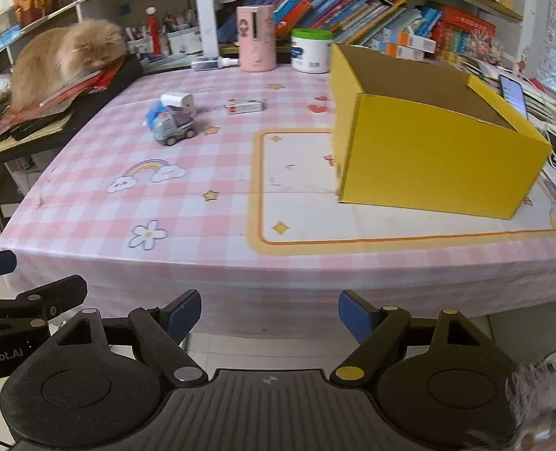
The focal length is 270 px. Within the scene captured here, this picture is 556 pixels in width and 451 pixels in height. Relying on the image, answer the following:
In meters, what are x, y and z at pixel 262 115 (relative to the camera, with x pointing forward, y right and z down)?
(0.402, -0.023, -0.170)

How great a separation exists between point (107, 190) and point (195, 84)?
348 mm

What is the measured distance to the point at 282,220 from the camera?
258 millimetres

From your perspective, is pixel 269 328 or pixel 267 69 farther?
pixel 267 69

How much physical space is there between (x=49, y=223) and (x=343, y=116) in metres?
0.364

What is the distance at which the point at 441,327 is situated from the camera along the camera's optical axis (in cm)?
7.2

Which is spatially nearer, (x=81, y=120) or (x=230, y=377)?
(x=230, y=377)

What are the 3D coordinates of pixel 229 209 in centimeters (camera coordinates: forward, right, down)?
(26.7, -4.7, -1.5)

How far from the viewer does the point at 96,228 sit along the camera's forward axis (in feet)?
0.822

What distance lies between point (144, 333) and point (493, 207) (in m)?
0.347

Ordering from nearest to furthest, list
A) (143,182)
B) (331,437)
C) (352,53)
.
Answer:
(331,437)
(143,182)
(352,53)

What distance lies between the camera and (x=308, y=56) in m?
0.521

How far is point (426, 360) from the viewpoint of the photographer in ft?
0.186

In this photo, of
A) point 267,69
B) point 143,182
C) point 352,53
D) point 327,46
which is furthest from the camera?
point 267,69

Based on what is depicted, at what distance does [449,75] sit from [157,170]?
450 millimetres

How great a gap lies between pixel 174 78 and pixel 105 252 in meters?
0.516

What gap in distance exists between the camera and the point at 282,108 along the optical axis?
0.421 meters

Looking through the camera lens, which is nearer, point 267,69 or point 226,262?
point 226,262

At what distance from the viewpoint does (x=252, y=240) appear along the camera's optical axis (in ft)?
0.796

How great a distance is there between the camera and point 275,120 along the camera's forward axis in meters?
0.390

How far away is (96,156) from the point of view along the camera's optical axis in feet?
1.134

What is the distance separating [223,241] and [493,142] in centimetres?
27.1

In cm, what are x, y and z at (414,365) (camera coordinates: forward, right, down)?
(5.6, 3.4, 3.4)
